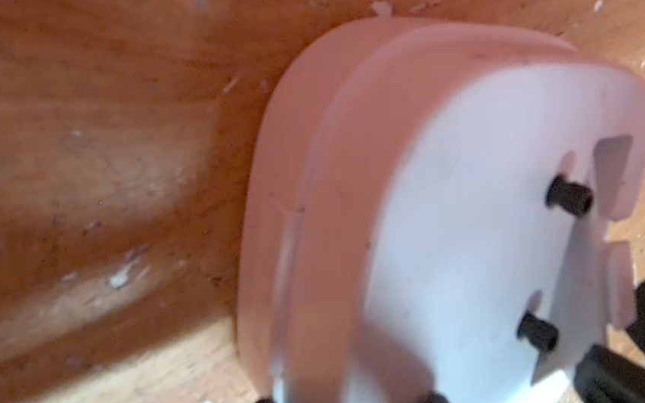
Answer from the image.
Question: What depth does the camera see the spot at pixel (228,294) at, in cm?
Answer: 11.0 cm.

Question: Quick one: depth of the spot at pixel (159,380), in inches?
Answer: 4.3 in.

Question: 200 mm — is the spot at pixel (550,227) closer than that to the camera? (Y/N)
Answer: Y.

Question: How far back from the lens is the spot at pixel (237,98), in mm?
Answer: 94 mm.

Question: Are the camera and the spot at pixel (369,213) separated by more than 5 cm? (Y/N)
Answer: Y.

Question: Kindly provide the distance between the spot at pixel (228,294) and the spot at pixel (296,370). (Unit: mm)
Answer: 26 mm.

